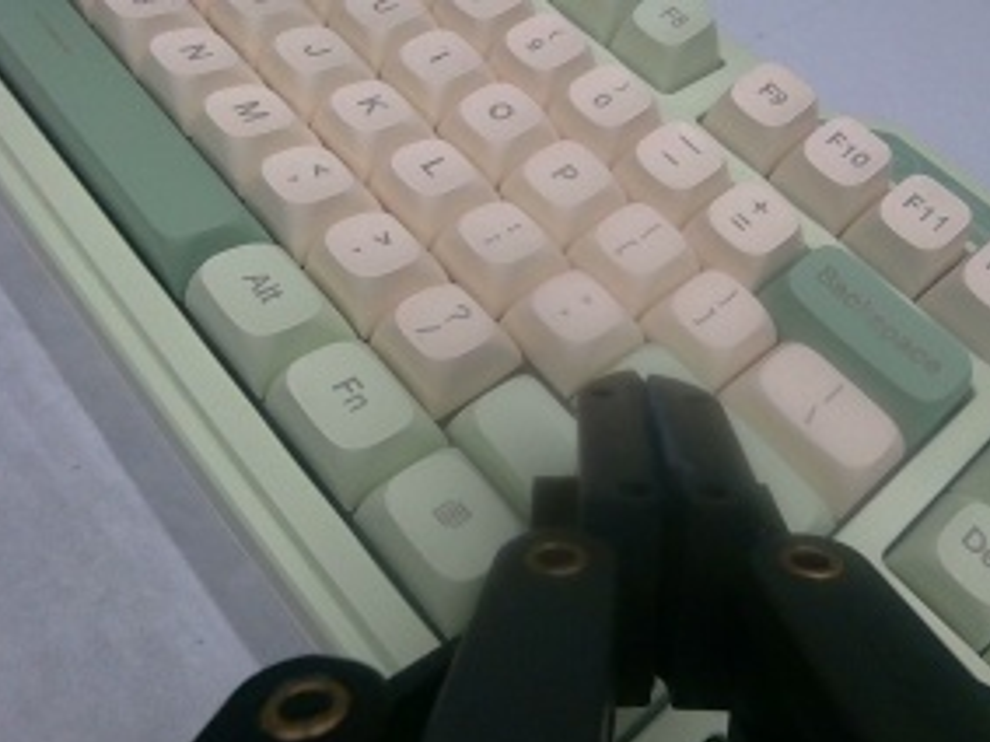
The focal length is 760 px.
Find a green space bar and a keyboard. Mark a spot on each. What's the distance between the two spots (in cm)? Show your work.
Green space bar: pixel (180, 218), depth: about 11.9 cm
Keyboard: pixel (393, 211), depth: about 13.2 cm
Gap in the image plane: about 3.1 cm
Depth gap = 13.2 - 11.9 = 1.3 cm
Distance = sqrt(gap in the image plane^2 + depth gap^2) = sqrt(3.1^2 + 1.3^2) = 3.4 cm
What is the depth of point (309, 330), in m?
0.113
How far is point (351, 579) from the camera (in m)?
0.102
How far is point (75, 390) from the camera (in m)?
0.131
